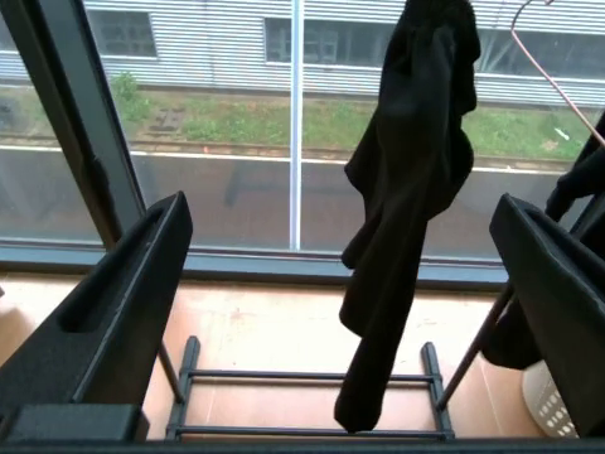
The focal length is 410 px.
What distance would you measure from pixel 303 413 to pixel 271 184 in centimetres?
59.3

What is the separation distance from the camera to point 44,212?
1223mm

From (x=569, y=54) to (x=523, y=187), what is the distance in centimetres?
37.5

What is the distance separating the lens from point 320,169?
1.12m

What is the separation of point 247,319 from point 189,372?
0.18 metres

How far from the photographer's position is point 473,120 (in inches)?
39.80

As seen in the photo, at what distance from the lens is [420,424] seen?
860 mm

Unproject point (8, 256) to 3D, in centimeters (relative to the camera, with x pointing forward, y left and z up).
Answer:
(121.0, 85.0, -8.6)

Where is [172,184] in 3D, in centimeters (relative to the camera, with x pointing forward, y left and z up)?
(117.0, 36.5, 11.8)

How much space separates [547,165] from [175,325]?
3.499 feet

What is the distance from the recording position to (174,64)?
939 mm

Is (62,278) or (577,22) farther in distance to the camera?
(62,278)

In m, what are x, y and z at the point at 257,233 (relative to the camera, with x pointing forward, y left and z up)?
(1.249, 0.133, -0.021)

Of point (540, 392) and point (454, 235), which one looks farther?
point (454, 235)

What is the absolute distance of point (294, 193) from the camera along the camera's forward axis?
46.45 inches

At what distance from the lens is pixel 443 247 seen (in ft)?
4.12

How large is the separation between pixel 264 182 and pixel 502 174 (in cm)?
66.0

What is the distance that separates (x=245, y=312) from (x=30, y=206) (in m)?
0.72

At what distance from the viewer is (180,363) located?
0.96 meters

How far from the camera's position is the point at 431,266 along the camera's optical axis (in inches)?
47.89
